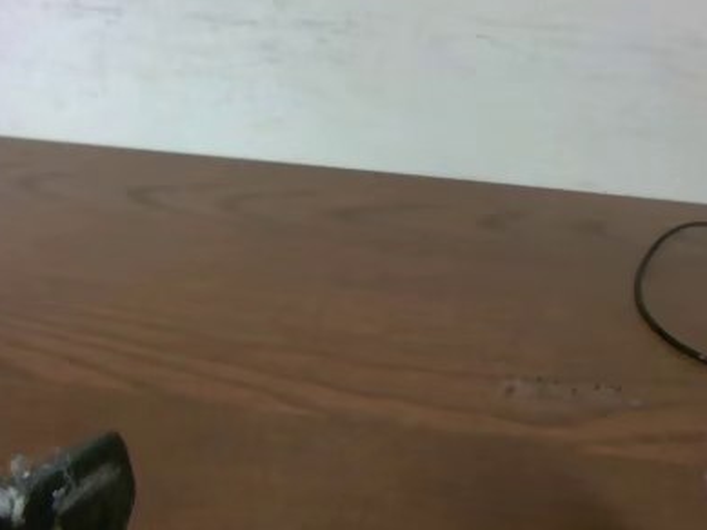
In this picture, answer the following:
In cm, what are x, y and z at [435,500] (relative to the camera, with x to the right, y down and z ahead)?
(4.0, 11.4, 28.1)

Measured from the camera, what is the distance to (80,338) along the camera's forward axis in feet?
1.287

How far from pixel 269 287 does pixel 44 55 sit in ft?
1.242

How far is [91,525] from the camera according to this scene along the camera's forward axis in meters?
0.087

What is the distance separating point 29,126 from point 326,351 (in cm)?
48.0

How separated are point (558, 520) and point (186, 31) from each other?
1.721ft

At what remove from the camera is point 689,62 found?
50.4 centimetres

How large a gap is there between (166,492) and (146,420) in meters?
0.053

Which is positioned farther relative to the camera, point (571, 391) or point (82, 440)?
point (571, 391)

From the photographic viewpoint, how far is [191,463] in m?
0.304

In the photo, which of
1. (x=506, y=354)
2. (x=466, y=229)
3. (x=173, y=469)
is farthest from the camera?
(x=466, y=229)

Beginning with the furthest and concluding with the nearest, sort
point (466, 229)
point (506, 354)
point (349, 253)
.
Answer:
point (466, 229)
point (349, 253)
point (506, 354)

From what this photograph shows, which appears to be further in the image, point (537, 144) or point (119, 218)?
point (537, 144)

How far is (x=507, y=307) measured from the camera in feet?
1.371

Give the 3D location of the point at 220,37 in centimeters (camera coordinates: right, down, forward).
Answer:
(-12.3, -21.4, 57.2)

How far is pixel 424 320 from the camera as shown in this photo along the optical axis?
0.406 m

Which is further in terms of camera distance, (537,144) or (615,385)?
(537,144)

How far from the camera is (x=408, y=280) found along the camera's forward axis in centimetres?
44.9

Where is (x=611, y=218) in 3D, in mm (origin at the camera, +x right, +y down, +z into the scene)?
(245, -44, 537)

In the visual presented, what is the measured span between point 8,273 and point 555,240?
0.432 metres

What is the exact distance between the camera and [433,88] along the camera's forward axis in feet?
1.832

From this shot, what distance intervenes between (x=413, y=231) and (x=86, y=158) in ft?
1.193

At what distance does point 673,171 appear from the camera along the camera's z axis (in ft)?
1.820
